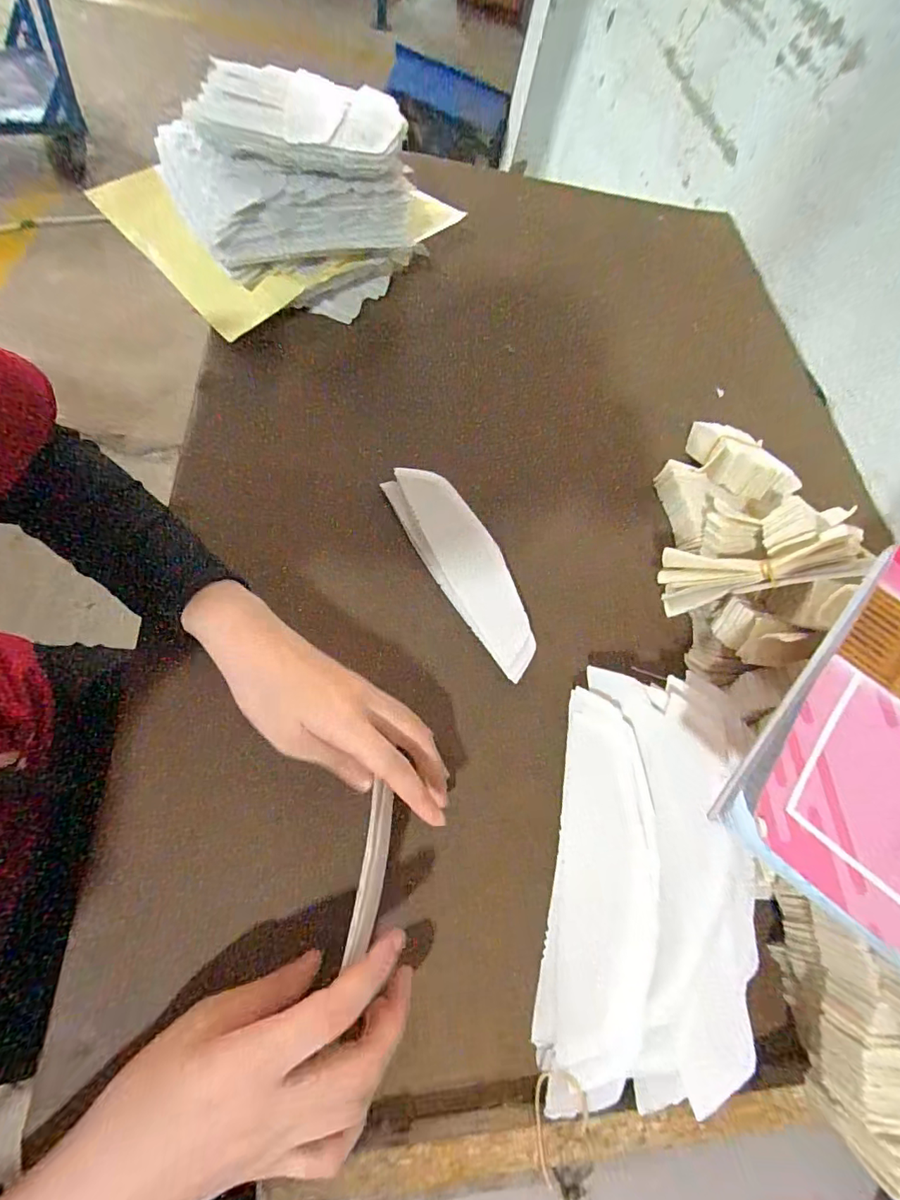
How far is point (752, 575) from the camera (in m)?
0.34
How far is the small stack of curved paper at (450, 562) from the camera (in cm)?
40.5
